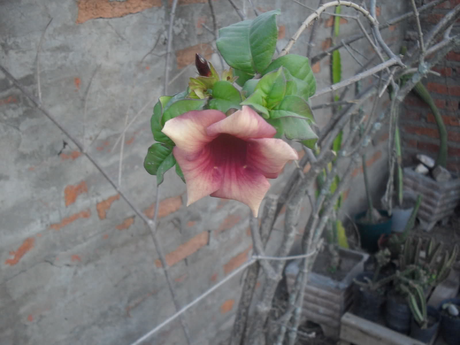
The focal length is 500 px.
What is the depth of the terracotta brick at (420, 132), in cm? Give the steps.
Edge pixels: (402, 131), (438, 132)
Actual size ≈ 18.0 cm
Size in the image = √((438 − 402)² + (132 − 131)²) = 36 px
Depth = focal length × actual size ÷ size in the image = 500 × 18.0 ÷ 36 = 250.0 cm
